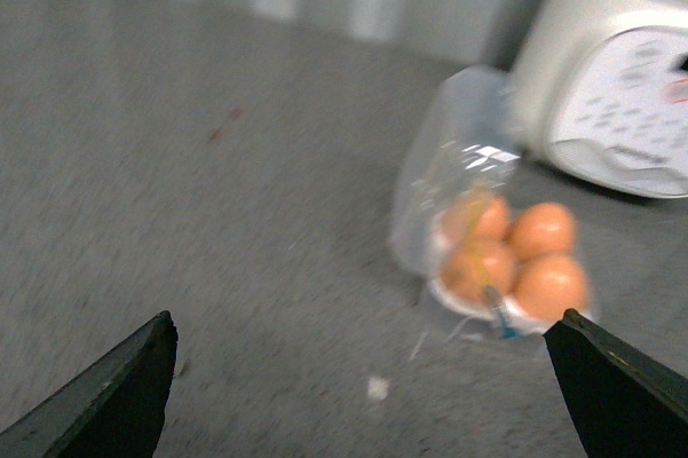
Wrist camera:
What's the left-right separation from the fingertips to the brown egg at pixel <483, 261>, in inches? My estimate is 3.2 in right.
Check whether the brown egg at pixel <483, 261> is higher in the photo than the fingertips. Yes.
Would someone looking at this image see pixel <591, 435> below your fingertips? Yes.
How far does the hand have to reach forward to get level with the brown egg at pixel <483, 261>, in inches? Approximately 5.4 in.
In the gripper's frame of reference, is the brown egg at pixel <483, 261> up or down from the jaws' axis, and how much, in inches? Move 2.9 in down.
